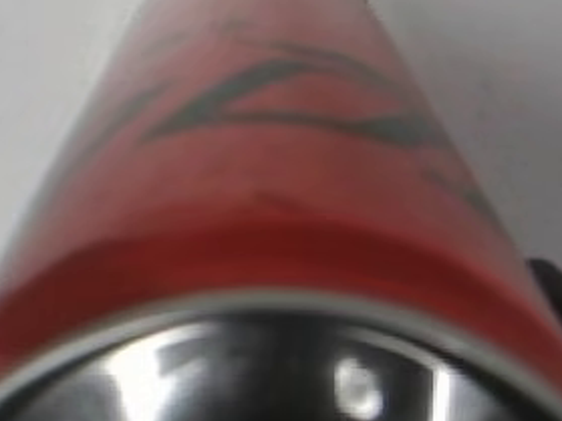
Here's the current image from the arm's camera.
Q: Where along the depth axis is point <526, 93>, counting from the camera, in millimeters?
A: Around 205mm.
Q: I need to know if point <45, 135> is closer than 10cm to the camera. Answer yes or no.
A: No.
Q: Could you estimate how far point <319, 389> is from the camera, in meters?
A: Somewhere near 0.071m.
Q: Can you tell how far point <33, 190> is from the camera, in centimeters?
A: 21.3cm, roughly.
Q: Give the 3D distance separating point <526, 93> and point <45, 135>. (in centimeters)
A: approx 10.1cm
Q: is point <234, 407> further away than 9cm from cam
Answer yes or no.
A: No.
